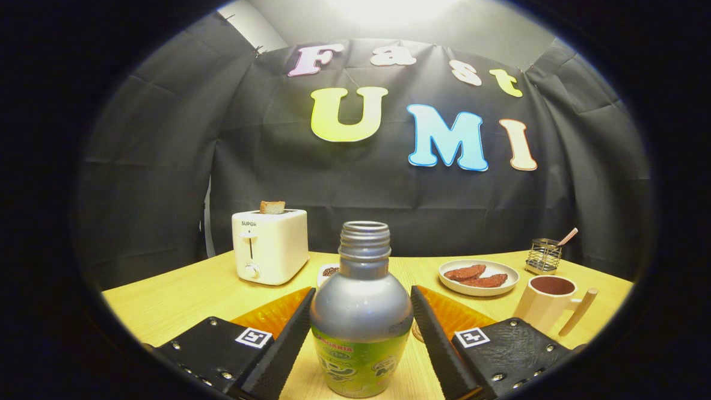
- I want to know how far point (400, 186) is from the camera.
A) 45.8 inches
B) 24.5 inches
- B) 24.5 inches
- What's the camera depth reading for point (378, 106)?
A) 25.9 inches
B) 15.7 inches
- A) 25.9 inches
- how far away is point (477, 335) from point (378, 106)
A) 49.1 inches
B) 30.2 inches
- B) 30.2 inches
